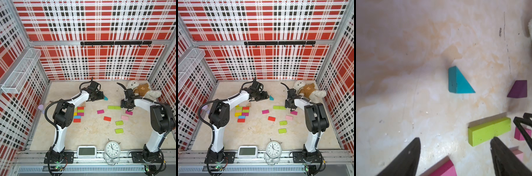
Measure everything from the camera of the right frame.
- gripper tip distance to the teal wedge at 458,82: 83 millimeters
